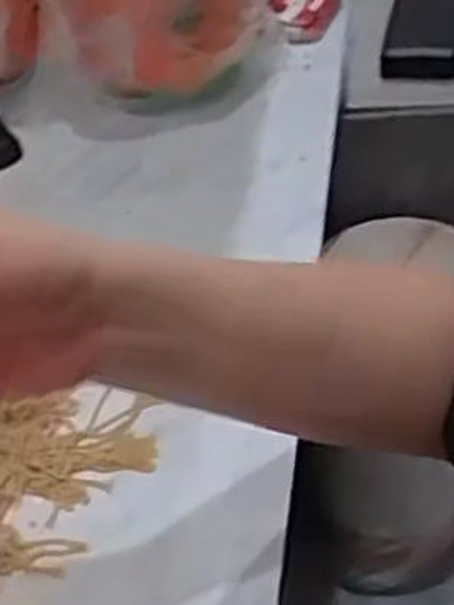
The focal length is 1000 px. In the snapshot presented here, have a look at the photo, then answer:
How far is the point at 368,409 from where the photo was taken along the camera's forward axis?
0.458m

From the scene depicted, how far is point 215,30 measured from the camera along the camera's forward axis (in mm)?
778

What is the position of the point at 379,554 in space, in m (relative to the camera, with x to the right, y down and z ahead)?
(0.172, 0.286, 1.121)

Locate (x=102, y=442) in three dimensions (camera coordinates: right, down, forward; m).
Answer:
(-0.073, 0.082, 0.579)

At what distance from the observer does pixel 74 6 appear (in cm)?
76.1

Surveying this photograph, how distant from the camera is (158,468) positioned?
56.7cm

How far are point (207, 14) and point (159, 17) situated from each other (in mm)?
36

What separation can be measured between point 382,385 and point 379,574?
0.744m

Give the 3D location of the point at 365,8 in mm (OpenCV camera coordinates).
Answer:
(139, -299, 1091)

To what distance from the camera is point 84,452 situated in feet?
1.885

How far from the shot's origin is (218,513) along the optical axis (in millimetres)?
545

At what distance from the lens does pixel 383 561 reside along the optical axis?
1.128m

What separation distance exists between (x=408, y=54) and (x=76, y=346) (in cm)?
67.3

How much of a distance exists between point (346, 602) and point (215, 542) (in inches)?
26.74

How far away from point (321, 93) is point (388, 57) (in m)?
0.162

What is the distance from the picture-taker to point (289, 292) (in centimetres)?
42.7

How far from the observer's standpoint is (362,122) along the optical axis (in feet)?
3.099

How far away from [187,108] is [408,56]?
0.237 metres
